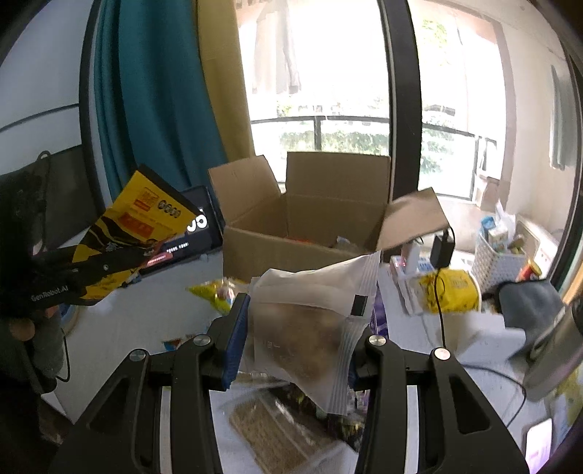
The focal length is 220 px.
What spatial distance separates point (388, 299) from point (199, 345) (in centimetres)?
39.6

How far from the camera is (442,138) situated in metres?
1.486

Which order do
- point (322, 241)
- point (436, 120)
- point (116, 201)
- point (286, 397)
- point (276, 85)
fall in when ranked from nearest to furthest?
1. point (116, 201)
2. point (286, 397)
3. point (322, 241)
4. point (276, 85)
5. point (436, 120)

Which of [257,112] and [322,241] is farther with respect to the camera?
[257,112]

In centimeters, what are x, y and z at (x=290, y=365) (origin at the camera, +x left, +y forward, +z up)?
(-0.1, 9.6, -6.1)

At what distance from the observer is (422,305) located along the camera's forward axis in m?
0.336

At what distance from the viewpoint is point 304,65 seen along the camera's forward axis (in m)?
1.474

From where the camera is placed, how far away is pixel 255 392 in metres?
0.248

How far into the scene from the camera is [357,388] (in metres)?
0.066

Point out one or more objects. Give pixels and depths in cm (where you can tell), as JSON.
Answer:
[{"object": "cracker pack", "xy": [277, 434]}, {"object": "yellow-green pack", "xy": [215, 292], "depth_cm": 32.0}, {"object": "yellow-and-black snack bag", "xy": [146, 219], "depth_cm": 15.6}, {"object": "white basket", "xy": [503, 255]}, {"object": "steel tumbler", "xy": [558, 350]}, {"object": "open cardboard box", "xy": [292, 241], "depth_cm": 34.5}]

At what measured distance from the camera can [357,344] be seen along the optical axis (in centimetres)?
8.0

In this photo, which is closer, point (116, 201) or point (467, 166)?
point (116, 201)

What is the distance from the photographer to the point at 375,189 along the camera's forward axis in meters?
0.482

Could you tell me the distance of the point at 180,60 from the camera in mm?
334

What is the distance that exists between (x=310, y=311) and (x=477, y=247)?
47.8cm

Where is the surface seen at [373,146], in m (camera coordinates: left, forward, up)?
(-0.720, 1.698, 0.782)

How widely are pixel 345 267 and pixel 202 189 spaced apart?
1.775ft

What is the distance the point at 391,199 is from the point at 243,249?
0.360 metres
